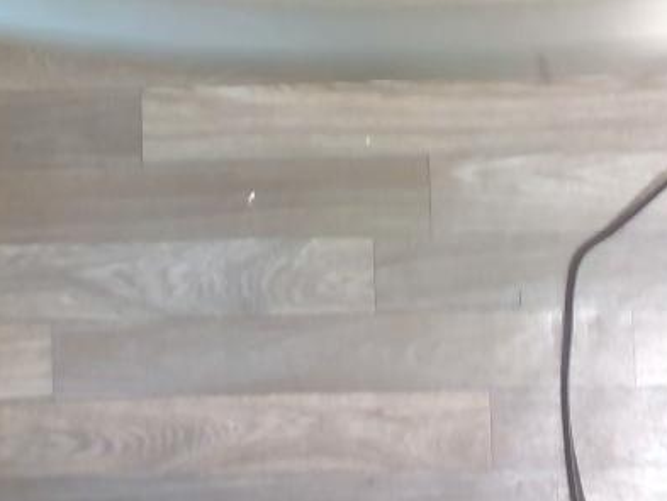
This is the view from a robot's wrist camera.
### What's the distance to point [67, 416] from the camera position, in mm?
Its depth is about 871 mm.

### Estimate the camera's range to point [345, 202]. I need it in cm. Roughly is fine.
Depth: 86 cm.

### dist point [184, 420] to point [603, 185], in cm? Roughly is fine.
About 40 cm apart.

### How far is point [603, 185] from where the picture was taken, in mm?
Roughly 855 mm.

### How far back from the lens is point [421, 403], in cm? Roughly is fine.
Its depth is about 86 cm.

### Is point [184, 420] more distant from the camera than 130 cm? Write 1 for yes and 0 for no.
0

